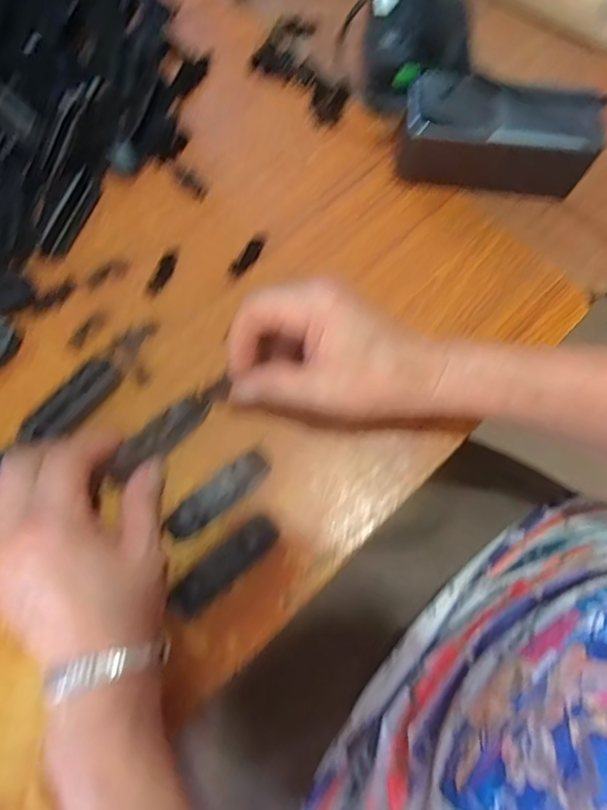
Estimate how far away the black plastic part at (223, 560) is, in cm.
30.1
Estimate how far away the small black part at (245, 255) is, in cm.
36.3
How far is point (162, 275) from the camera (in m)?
0.355
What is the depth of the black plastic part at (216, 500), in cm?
31.0
